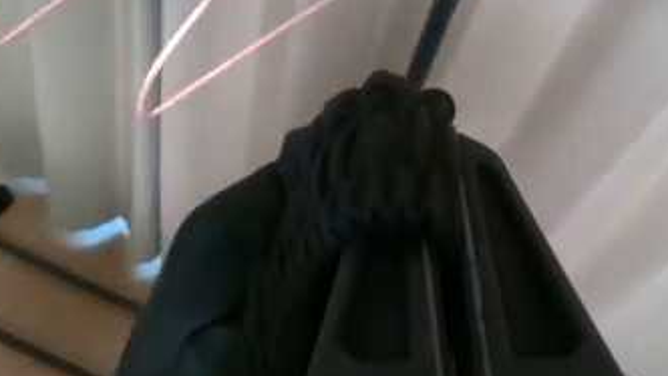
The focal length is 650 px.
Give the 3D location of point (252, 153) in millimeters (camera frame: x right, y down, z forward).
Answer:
(-136, -59, 1127)

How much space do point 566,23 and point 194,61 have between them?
0.518m

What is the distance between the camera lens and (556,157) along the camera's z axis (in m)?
0.845

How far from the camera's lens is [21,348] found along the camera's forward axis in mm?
1326

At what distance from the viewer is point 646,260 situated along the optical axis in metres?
0.893

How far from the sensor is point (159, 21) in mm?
913

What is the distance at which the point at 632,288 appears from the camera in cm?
93.4

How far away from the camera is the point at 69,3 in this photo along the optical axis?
1010 mm

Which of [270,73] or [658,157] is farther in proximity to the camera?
[270,73]

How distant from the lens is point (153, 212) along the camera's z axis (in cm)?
129.1

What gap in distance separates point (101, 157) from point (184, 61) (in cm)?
45.3

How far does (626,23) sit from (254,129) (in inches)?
23.46

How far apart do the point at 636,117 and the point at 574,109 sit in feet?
0.280

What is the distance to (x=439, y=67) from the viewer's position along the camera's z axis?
0.781 meters

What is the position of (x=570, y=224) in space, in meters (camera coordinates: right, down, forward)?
(0.328, 0.050, 0.886)

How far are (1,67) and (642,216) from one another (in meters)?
1.107

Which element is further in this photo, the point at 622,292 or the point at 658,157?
the point at 622,292

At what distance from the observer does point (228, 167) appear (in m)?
1.172

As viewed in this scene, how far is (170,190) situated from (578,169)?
2.338 feet

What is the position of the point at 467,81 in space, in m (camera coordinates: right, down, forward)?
(0.166, -0.132, 0.799)
